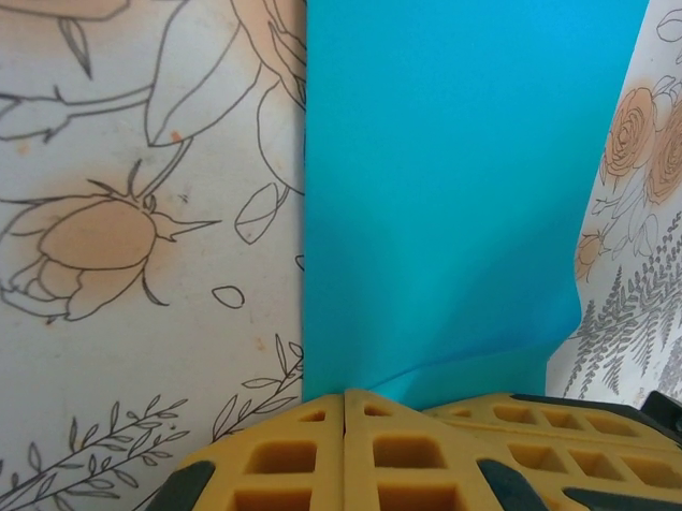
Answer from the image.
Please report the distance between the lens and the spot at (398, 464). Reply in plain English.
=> Estimated at 7.3 centimeters.
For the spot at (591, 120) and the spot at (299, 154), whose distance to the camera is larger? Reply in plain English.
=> I'd go with the spot at (591, 120).
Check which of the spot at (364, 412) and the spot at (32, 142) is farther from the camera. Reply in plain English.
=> The spot at (364, 412) is deeper.
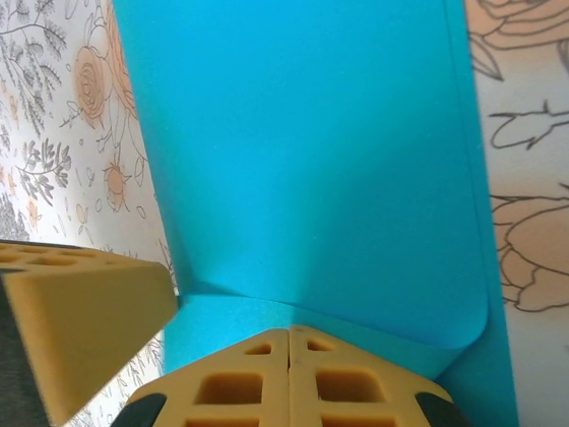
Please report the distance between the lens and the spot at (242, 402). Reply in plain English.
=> Estimated at 7.5 centimeters.
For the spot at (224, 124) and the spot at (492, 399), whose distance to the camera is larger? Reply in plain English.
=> I'd go with the spot at (224, 124).
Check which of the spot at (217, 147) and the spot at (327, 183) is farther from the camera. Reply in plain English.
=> The spot at (217, 147) is deeper.
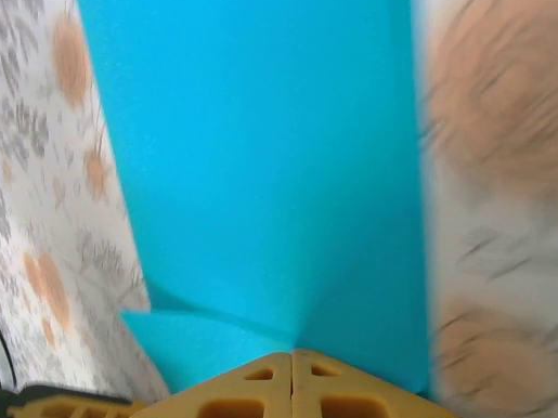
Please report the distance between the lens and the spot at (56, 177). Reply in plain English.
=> Estimated at 18.9 centimeters.
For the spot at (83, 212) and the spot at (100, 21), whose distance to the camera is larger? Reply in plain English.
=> I'd go with the spot at (83, 212).
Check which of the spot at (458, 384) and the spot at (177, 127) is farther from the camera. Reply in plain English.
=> The spot at (177, 127) is deeper.
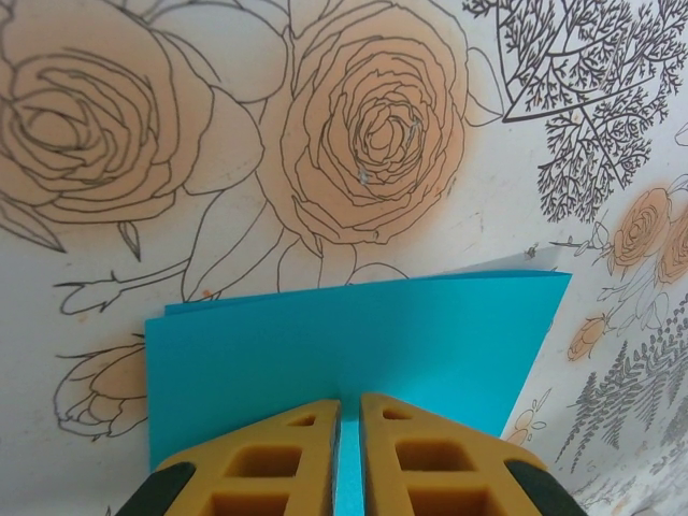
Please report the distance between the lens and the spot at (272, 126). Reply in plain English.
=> Estimated at 6.0 centimeters.
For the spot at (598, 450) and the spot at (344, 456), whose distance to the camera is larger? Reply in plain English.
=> I'd go with the spot at (598, 450).
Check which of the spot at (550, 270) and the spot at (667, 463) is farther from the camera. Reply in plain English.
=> The spot at (667, 463) is deeper.
